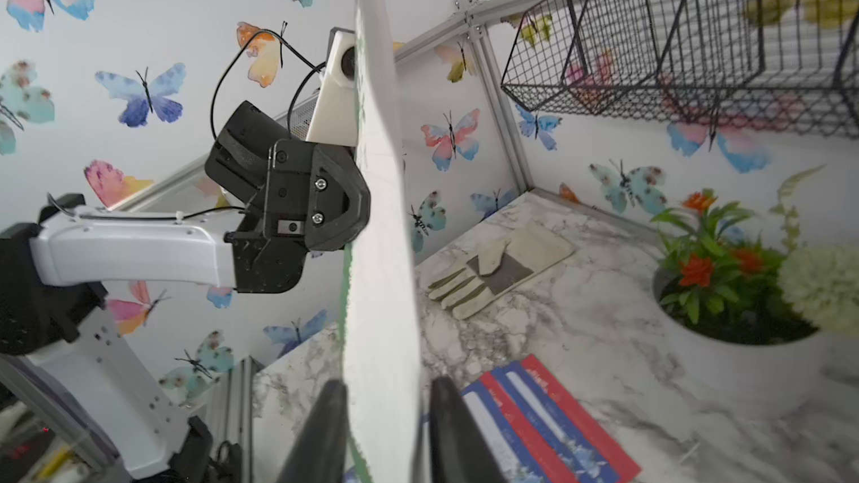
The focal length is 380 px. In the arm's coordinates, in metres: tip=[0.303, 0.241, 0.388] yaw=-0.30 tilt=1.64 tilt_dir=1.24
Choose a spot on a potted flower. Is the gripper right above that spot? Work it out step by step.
Potted flower: pixel (750, 302)
Spot straight below the gripper: below the picture
Offset right in the picture ≈ 0.243 m
Offset up in the picture ≈ 0.202 m
Picture right, in the arm's axes = (cos(yaw), sin(yaw)) = (cos(-0.30), sin(-0.30)) = (0.955, -0.296)
Picture up, in the arm's axes = (-sin(yaw), cos(yaw)) = (0.296, 0.955)
Move = offset right · picture right + offset up · picture up = 0.243 · (0.955, -0.296) + 0.202 · (0.296, 0.955) = (0.292, 0.121) m
Goal = tip + move = (0.303, 0.241) + (0.292, 0.121) = (0.595, 0.362) m
Length of the move = √(0.292² + 0.121²) = 0.316 m
Lined up (within 0.02 m)? 0.316 ≥ 0.02, so no
